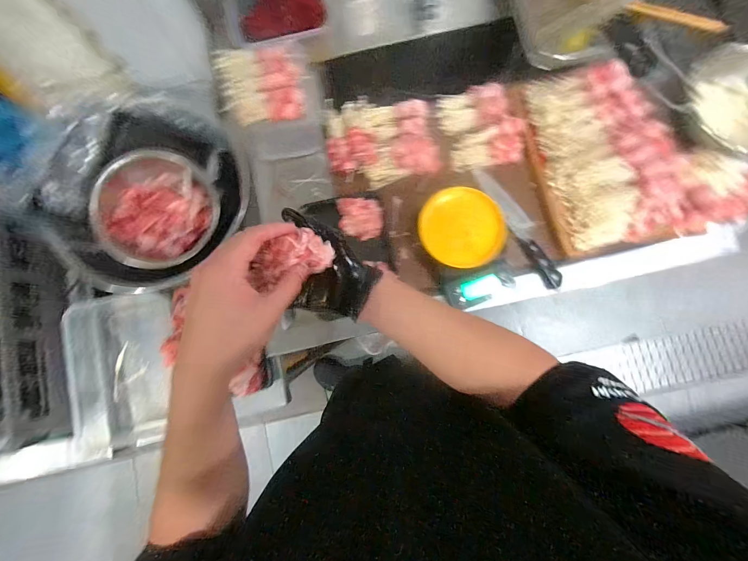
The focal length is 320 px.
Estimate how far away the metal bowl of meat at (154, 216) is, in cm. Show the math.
Opposite edges: (89, 209), (219, 209)
Real span: about 22.7 cm
Span in pixels = 219 - 89 = 130 px
Depth = focal length * real span / span in pixels = 320 * 22.7 / 130 = 55.9 cm
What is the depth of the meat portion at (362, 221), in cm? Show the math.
Opposite edges: (338, 222), (383, 222)
Real span: about 8.5 cm
Span in pixels = 383 - 338 = 45 px
Depth = focal length * real span / span in pixels = 320 * 8.5 / 45 = 60.4 cm
